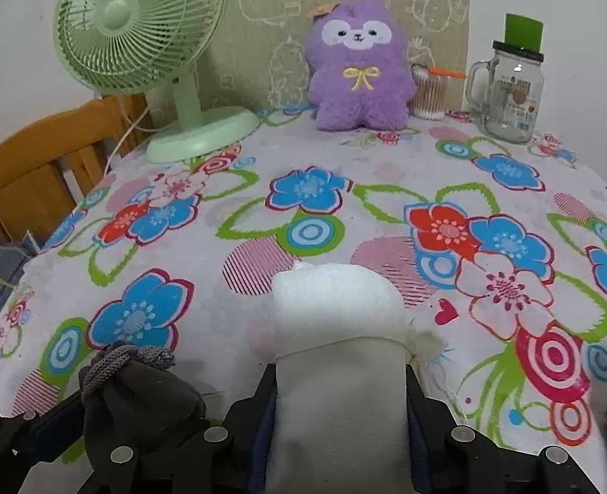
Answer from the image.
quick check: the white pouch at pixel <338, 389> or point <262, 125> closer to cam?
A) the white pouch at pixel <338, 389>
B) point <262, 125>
A) the white pouch at pixel <338, 389>
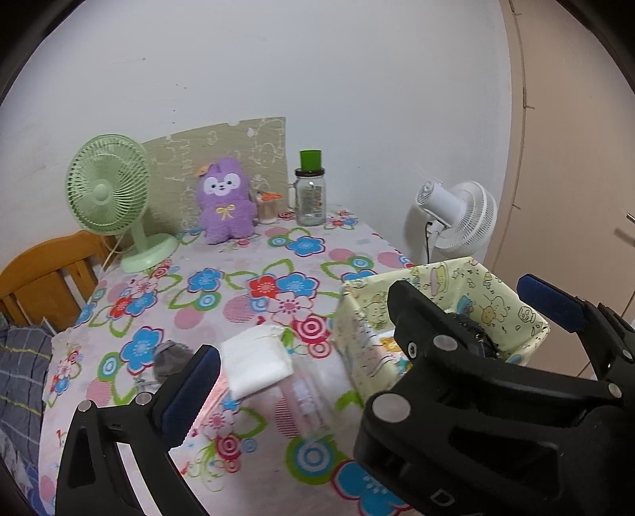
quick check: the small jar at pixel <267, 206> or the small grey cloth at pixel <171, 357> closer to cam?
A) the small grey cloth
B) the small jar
A) the small grey cloth
